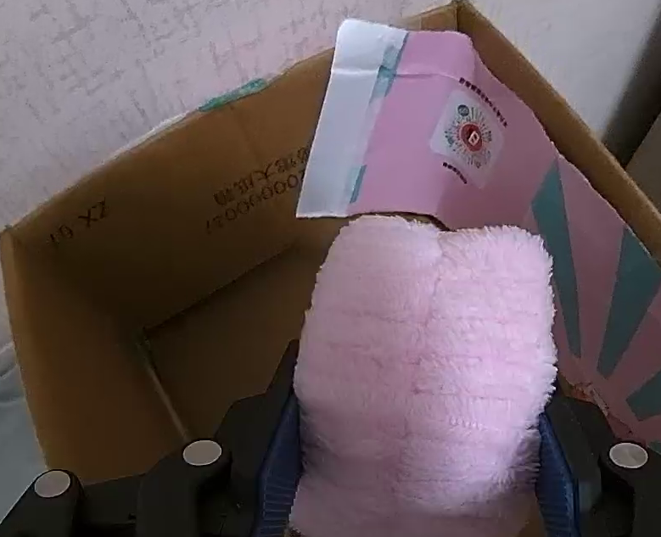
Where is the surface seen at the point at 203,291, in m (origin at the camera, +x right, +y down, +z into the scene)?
(-0.061, 0.011, 0.242)

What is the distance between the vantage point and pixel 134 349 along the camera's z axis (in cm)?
23.0

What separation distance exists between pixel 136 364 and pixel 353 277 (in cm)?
15.9

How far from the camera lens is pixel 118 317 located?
221 mm

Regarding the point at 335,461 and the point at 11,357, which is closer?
the point at 335,461

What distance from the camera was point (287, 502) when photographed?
0.084 metres

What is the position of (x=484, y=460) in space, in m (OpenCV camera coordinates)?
(0.026, 0.034, 0.085)

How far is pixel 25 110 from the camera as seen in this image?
5.80 inches

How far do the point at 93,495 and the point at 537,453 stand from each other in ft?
0.260

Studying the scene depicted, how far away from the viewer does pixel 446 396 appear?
0.085 metres

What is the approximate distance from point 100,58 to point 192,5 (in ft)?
0.114

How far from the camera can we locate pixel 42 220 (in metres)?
0.159

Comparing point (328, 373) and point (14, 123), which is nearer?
point (328, 373)

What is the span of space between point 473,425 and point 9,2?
0.530ft

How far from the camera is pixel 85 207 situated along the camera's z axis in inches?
6.58

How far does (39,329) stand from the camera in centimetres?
14.7

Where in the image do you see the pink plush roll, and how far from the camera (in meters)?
[426, 376], 0.087 meters

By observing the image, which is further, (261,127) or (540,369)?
(261,127)
